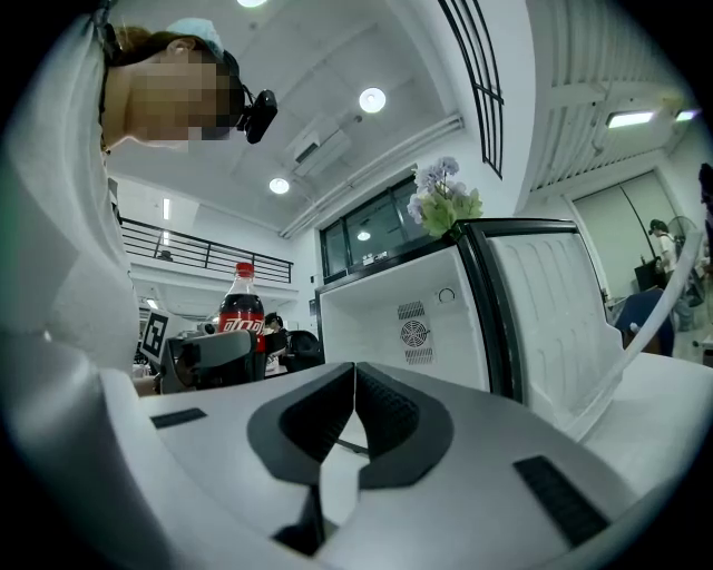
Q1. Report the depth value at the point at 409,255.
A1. 34.0 centimeters

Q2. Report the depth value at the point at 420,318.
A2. 50.0 centimeters

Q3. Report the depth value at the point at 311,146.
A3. 291.8 centimeters

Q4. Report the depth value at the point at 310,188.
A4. 468.4 centimeters

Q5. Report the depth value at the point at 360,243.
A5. 451.9 centimeters

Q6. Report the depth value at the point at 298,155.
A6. 307.0 centimeters

